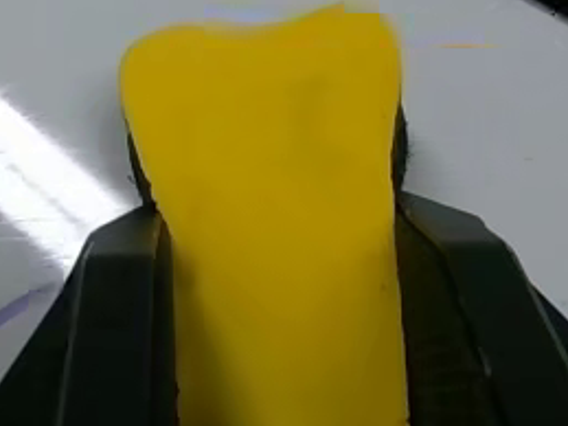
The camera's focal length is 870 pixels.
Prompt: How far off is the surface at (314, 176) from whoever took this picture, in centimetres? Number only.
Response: 10.0

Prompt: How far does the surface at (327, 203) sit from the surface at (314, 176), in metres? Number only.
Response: 0.004

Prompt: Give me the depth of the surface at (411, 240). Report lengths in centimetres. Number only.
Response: 9.2

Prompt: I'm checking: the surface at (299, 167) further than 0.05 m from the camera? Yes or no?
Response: yes

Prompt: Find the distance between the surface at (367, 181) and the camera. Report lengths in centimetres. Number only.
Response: 10.0

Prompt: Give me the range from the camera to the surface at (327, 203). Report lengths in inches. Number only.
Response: 3.9

